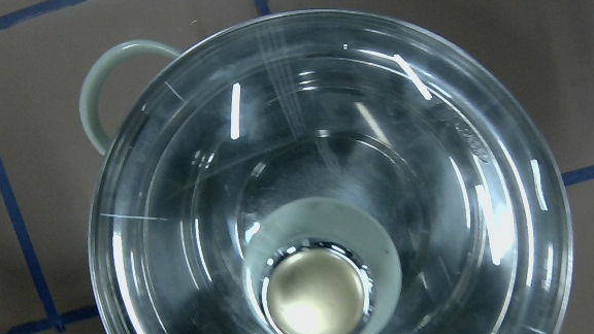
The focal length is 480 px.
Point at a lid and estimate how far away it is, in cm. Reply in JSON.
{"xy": [463, 209], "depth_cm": 28.9}
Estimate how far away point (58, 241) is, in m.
0.386
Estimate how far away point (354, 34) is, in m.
0.234
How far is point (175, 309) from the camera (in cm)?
27.6
